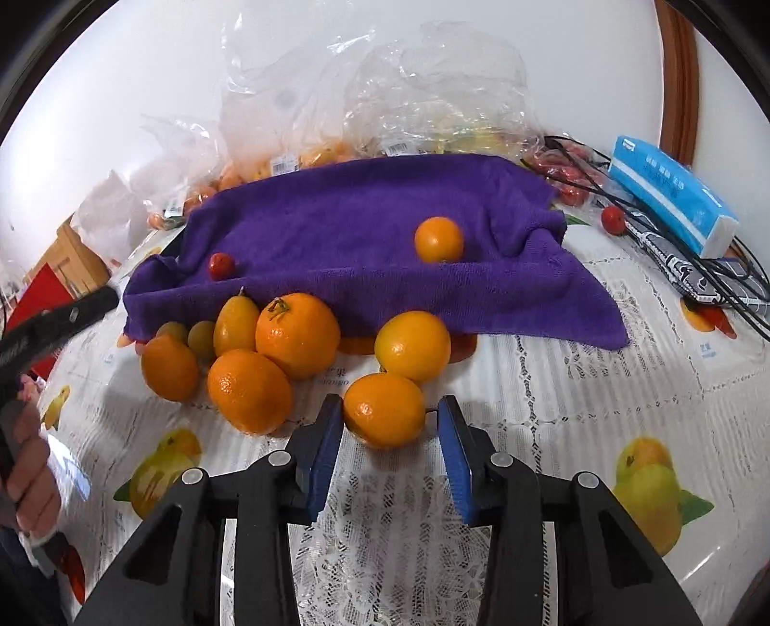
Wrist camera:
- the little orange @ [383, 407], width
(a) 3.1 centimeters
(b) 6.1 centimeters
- a
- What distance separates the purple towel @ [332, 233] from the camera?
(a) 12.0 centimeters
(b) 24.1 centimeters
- b
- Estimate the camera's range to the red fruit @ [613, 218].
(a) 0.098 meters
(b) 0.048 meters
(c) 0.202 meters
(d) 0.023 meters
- c
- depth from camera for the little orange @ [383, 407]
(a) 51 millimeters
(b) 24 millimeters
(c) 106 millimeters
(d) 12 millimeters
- c
